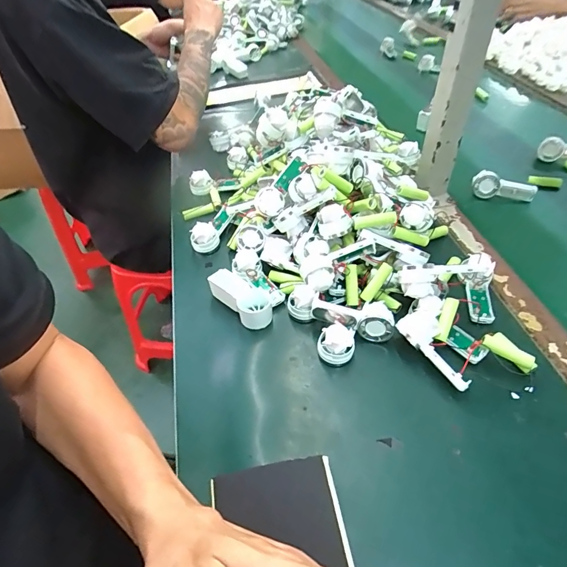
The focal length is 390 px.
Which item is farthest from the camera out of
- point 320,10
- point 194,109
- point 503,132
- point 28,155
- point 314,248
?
point 320,10

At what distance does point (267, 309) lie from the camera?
47.4 centimetres

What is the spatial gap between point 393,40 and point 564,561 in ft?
4.652

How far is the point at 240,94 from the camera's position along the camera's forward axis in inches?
40.64

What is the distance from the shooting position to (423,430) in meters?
0.378

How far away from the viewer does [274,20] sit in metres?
1.461

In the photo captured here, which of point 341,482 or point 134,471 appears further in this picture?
point 341,482

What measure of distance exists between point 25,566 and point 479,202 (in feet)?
2.356

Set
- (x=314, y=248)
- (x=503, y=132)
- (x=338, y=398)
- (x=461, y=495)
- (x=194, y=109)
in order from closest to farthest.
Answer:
(x=461, y=495) → (x=338, y=398) → (x=314, y=248) → (x=194, y=109) → (x=503, y=132)

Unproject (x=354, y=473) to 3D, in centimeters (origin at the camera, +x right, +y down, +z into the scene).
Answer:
(6.5, 17.2, 35.3)

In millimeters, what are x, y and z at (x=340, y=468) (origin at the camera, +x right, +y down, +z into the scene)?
(52, 169, 356)

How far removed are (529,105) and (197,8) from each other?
774mm

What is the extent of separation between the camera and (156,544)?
0.757ft

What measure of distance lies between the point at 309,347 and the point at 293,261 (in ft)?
0.397

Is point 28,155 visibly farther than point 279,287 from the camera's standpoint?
Yes

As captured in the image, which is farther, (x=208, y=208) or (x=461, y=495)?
(x=208, y=208)

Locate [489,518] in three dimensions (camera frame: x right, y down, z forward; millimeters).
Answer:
(172, 196, 324)

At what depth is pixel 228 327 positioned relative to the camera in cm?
48.0

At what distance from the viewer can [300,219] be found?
0.511 m

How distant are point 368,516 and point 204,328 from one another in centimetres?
26.8

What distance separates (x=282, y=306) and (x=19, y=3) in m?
0.560

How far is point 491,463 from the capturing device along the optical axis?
0.353m

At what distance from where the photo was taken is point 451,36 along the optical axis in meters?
0.521
